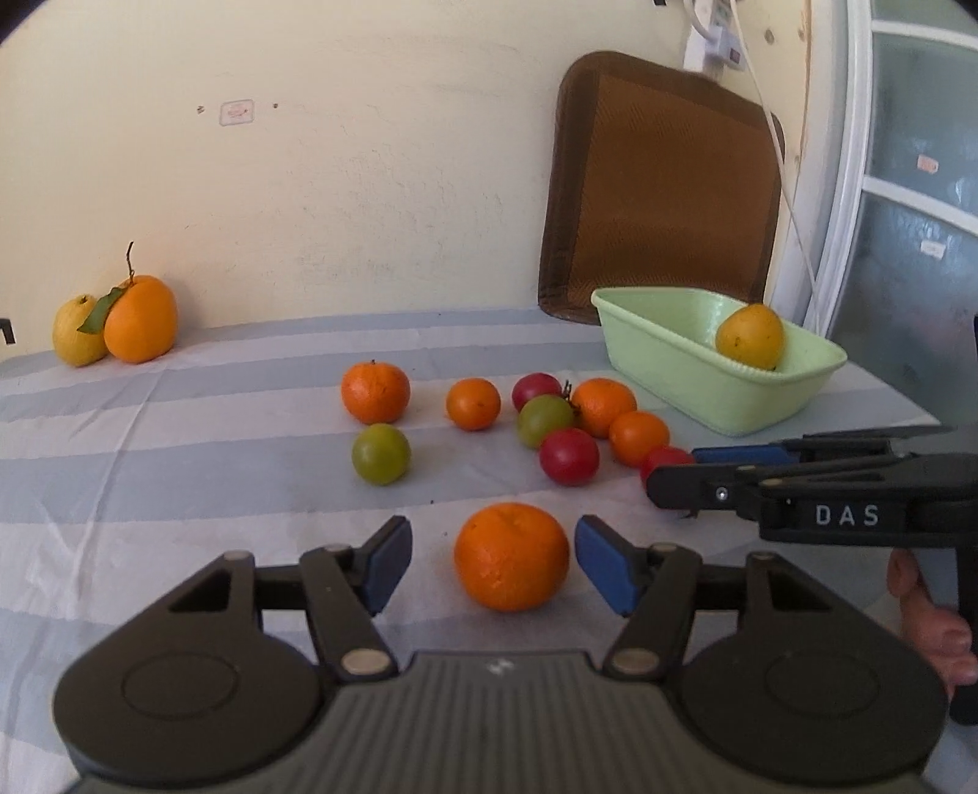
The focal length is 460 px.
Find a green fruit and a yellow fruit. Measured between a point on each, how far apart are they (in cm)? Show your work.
Green fruit: pixel (382, 451), depth ≈ 20.1 cm
Yellow fruit: pixel (752, 335), depth ≈ 31.8 cm
Gap in the image plane ≈ 26.5 cm
Depth gap = 31.8 − 20.1 = 11.7 cm
Total distance = √(gap in the image plane² + depth gap²) = √(26.5² + 11.7²) = 29.0 cm
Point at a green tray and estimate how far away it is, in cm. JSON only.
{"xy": [660, 331], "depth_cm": 27.0}
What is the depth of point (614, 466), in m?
0.236
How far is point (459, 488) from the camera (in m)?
0.213
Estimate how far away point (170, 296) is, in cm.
33.0
